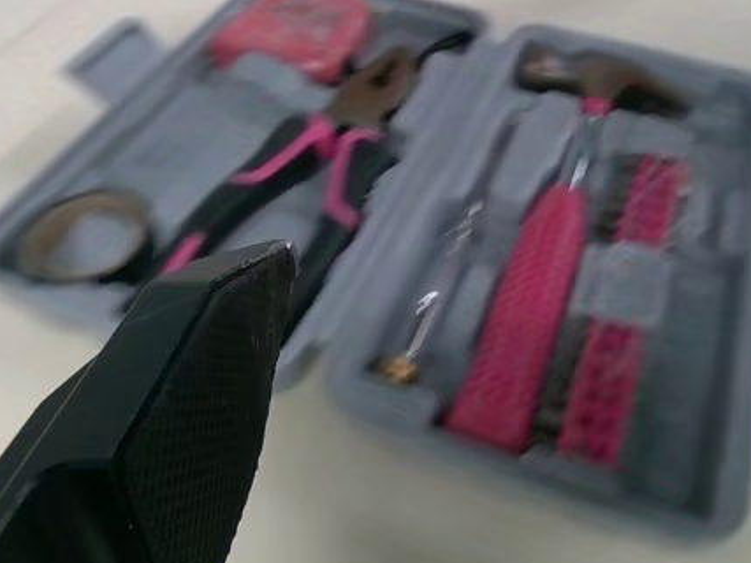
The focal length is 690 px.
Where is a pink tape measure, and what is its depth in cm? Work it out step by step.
Position in the image: (291, 30)
Opposite edges: (234, 16), (366, 40)
Size in the image = √((366 - 234)² + (40 - 16)²) = 134 px
True size ≈ 6.0 cm
Distance from the camera = focal length × true size / size in the image = 690 × 6.0 / 134 = 30.9 cm
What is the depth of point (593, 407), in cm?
19.3
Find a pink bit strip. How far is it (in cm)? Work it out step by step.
Position in the image: (611, 368)
Opposite edges: (574, 383), (633, 400)
Size in the image = √((633 - 574)² + (400 - 383)²) = 61 px
True size ≈ 1.7 cm
Distance from the camera = focal length × true size / size in the image = 690 × 1.7 / 61 = 19.2 cm
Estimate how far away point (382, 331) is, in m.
0.207
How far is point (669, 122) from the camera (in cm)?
28.1
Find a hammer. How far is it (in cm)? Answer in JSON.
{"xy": [530, 317], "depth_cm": 21.1}
